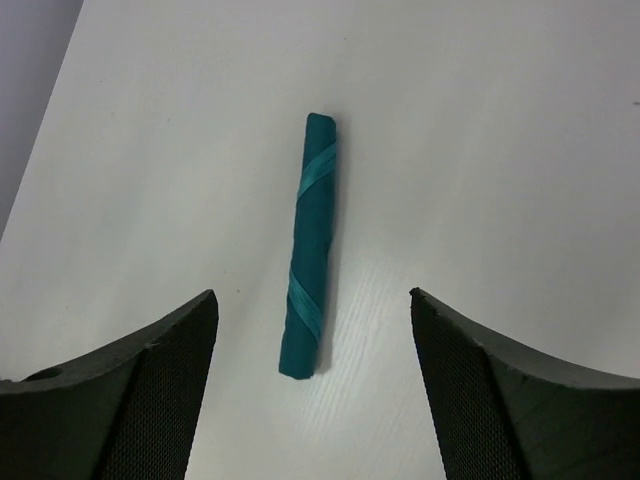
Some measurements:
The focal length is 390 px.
From the viewpoint of this shot, is the spot at pixel <238, 327> under 20 centimetres away?
Answer:
No
Let me know whether the spot at pixel <398, 320> is farther from the camera than 18 centimetres.
Answer:
Yes
the depth at the spot at pixel <17, 309>?
Answer:
64.2 centimetres
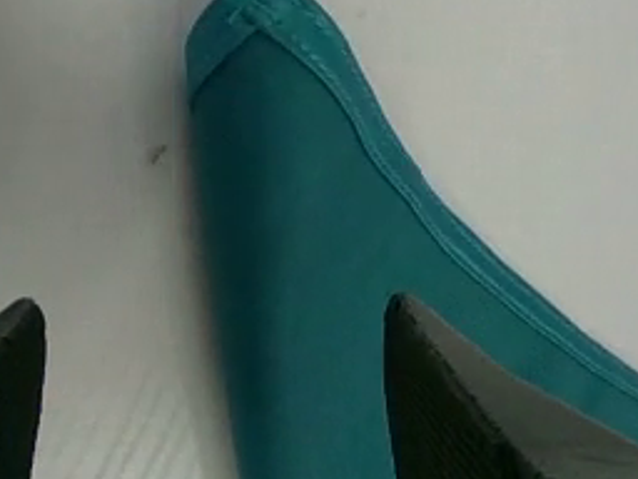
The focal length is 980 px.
From the viewpoint of this shot, is the spot at pixel <230, 250> under 11 centimetres away?
Answer:
No
Let me know whether the spot at pixel <409, 205> is farther from the camera than 30 centimetres.
Answer:
No
the depth at the spot at pixel <434, 96>?
Answer:
22.5 centimetres
